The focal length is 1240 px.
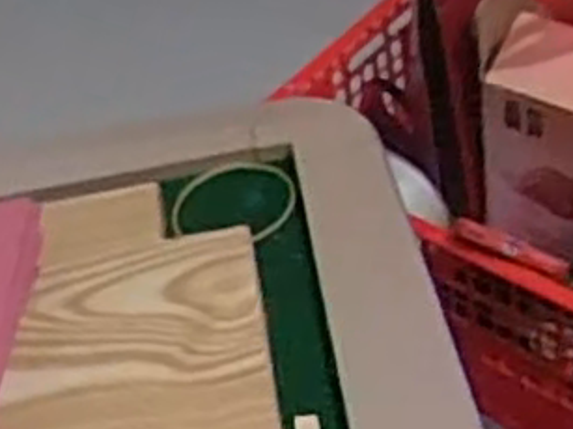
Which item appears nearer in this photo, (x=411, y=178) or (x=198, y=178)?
(x=198, y=178)

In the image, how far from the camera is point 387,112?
0.929m

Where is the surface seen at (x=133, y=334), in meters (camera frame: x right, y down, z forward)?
(-0.067, 0.053, 0.551)

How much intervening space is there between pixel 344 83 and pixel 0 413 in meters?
0.466

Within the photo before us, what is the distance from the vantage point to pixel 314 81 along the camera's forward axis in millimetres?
903

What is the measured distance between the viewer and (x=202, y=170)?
0.635 metres

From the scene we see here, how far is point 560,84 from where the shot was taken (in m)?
0.773

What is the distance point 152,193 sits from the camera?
0.609m

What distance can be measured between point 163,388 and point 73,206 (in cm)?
12.0

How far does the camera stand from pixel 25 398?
534 millimetres

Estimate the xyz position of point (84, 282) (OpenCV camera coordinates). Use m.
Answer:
(-0.092, 0.031, 0.576)

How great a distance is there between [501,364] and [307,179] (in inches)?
11.16

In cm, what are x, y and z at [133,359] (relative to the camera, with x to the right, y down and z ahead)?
(-6.6, 6.3, 54.2)

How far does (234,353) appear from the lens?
534 millimetres

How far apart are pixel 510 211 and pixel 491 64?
0.403 ft

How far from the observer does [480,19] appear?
772 millimetres

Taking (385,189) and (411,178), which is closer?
(385,189)

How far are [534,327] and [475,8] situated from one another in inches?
8.10

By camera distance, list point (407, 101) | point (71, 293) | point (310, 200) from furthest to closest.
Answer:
point (407, 101) → point (310, 200) → point (71, 293)

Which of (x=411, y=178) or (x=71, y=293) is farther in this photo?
(x=411, y=178)

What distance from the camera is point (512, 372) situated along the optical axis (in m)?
0.838

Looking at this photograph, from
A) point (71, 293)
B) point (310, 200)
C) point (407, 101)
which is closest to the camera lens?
point (71, 293)

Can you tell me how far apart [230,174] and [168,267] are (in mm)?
77
